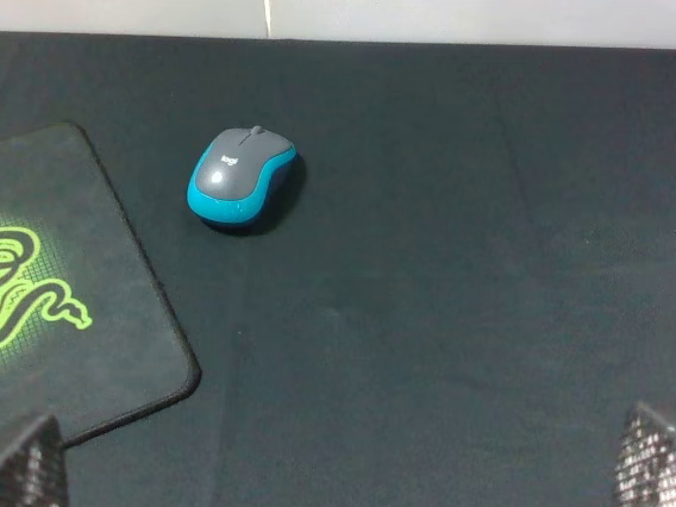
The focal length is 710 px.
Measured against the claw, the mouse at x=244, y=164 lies left.
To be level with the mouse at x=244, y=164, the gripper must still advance 0.383 m.
